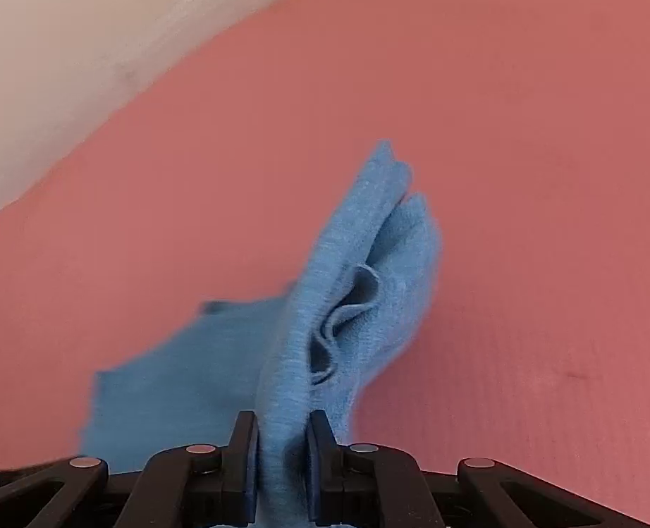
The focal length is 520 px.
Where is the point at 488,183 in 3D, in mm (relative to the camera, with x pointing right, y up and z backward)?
(89, 44, -277)

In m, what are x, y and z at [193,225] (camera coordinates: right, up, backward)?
(-0.108, 0.033, -0.433)

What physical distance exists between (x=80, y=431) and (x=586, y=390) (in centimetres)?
39.0

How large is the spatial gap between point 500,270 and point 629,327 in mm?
71

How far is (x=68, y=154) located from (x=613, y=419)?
2.449 feet

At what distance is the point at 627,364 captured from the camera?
195 mm

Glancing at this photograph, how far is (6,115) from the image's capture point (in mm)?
640

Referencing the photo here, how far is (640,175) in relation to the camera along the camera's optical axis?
225 mm

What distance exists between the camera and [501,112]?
0.959 feet

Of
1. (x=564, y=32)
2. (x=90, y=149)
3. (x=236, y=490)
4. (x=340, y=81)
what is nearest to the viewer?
(x=236, y=490)

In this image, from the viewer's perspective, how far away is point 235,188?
0.418m

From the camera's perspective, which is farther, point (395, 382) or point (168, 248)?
point (168, 248)

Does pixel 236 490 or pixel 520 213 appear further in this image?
pixel 520 213

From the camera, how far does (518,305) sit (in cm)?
23.7

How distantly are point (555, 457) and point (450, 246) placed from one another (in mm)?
121

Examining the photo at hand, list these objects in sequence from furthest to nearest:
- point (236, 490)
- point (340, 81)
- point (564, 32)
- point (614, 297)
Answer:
point (340, 81) → point (564, 32) → point (614, 297) → point (236, 490)

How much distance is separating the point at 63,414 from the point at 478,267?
1.254 ft

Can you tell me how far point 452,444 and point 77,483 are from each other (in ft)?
0.611

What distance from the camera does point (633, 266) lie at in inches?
8.28

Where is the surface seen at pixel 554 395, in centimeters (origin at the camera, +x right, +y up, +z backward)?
(9.9, -5.4, -20.8)

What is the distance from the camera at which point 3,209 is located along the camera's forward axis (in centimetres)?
79.6

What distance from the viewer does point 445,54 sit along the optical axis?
1.123 feet

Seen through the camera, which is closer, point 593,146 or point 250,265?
point 593,146
